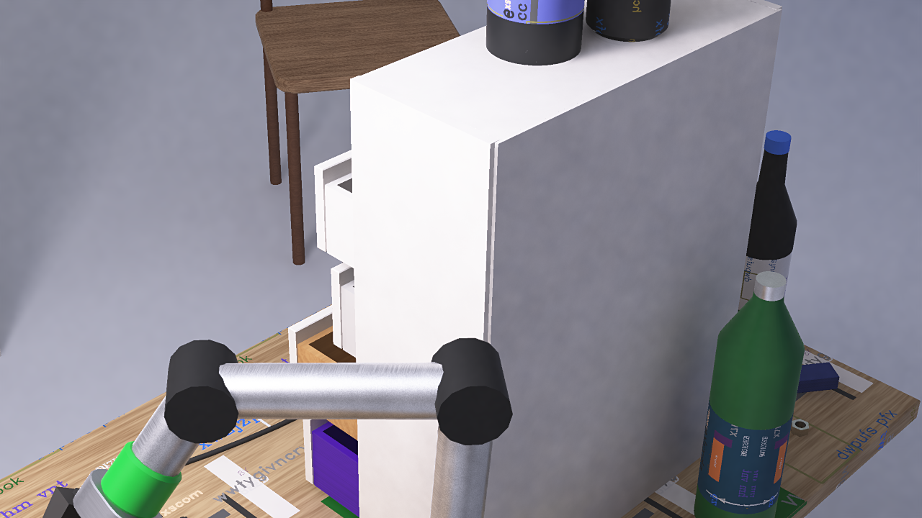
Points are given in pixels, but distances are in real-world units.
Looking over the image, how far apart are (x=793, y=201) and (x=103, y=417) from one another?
5.782 ft

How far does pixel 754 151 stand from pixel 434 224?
410 millimetres

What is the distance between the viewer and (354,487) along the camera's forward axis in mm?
1575

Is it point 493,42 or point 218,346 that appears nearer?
point 218,346

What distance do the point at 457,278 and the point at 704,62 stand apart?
0.319m

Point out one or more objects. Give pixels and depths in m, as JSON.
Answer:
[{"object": "block", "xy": [817, 378], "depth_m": 1.808}]

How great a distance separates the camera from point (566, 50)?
1.317 metres

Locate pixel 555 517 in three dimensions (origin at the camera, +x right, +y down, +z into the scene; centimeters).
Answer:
(9.7, 26.6, 150.6)

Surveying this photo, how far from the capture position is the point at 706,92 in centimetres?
139.4

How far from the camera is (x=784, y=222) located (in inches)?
69.92

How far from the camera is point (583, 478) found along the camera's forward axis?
1.518 m

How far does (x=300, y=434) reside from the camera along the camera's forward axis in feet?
5.664

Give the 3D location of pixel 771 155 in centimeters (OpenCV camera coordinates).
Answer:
(37.0, -12.3, 174.5)

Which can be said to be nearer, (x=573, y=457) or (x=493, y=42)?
(x=493, y=42)

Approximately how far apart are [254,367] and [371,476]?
0.387 m

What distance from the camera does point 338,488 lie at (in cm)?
159.9

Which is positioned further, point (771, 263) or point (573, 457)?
point (771, 263)

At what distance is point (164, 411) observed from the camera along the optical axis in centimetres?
114.6
